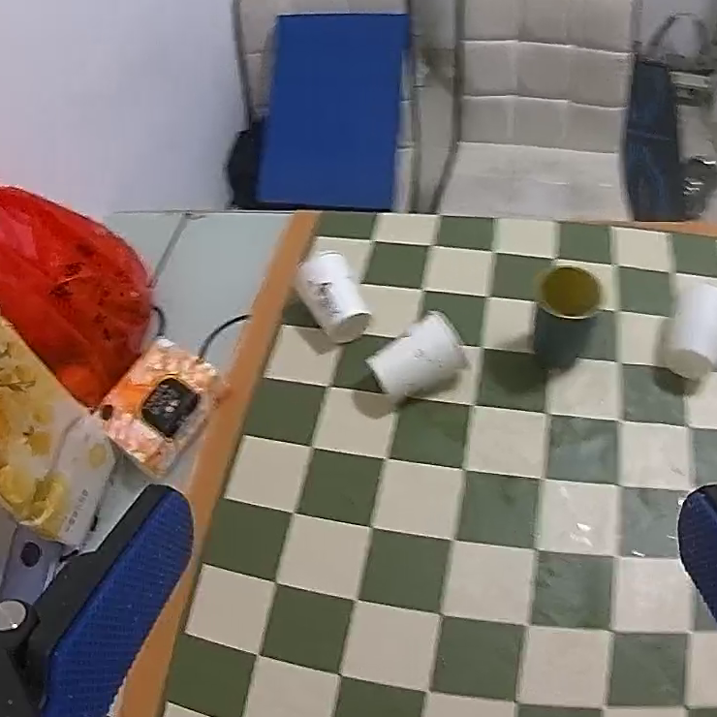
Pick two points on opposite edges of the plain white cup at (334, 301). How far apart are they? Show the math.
Actual size ~ 10.7 cm
Endpoints: (312, 257), (353, 339)
Size in pixels = sqrt((353 - 312)**2 + (339 - 257)**2) = 92 px
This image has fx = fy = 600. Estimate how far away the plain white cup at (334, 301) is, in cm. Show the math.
Depth = focal length * actual size / size in pixels = 600 * 10.7 / 92 = 69.8 cm
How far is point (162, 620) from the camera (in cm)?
49.5
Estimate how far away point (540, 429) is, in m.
0.622
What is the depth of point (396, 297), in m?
0.739
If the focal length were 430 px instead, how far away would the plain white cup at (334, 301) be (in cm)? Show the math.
Depth = focal length * actual size / size in pixels = 430 * 10.7 / 92 = 50.0 cm
